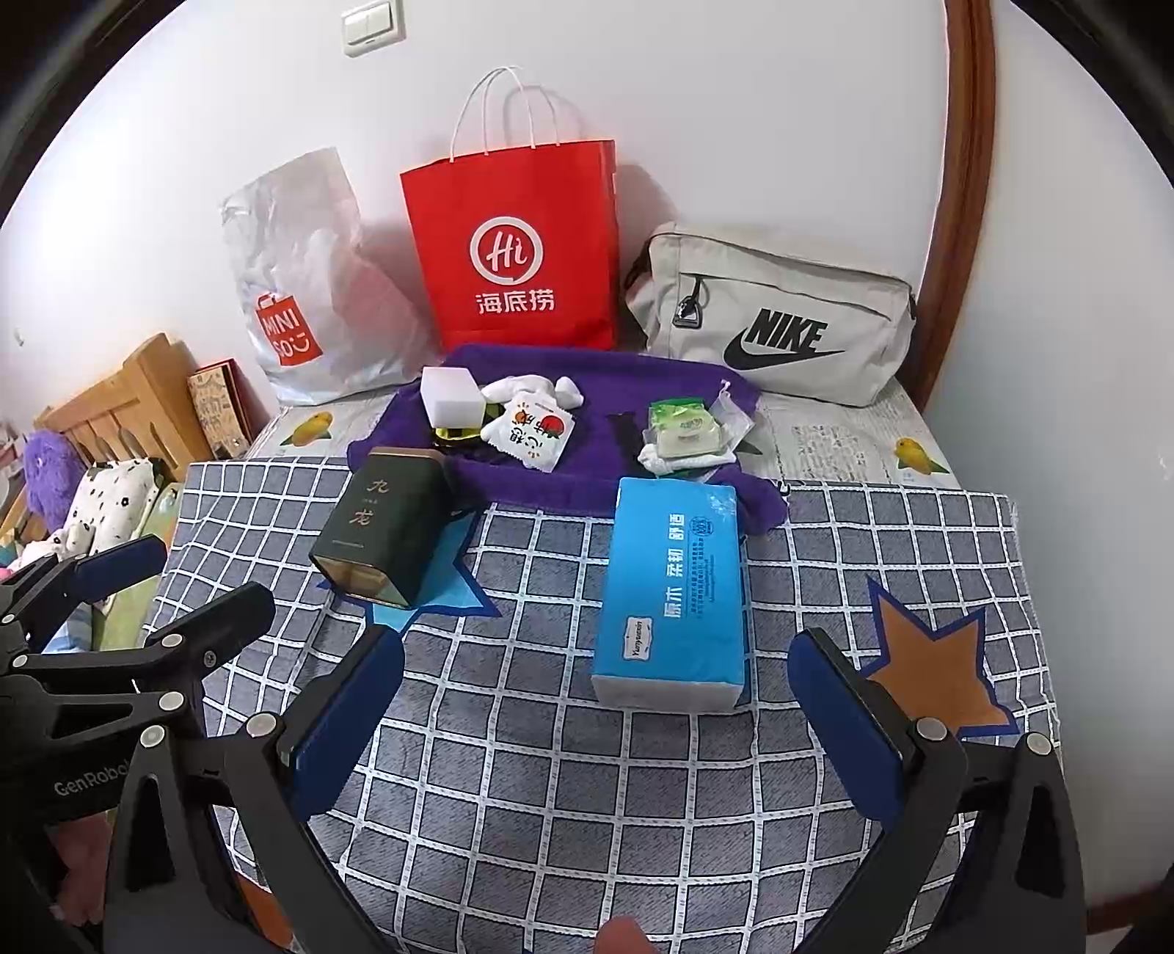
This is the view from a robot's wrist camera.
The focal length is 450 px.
**Tell me the distance between the camera and the purple towel at x=599, y=422. No need to be exact. Reply in plain English.**
The distance between the camera and the purple towel at x=599, y=422 comes out to 46 centimetres.

**What is the distance between the camera and the tissue pack at x=672, y=591? No need to be exact. Reply in plain English.**
Seen from the camera, the tissue pack at x=672, y=591 lies at a depth of 27 centimetres.

**In this image, is the tissue pack at x=672, y=591 narrower than 20 centimetres?**
Yes

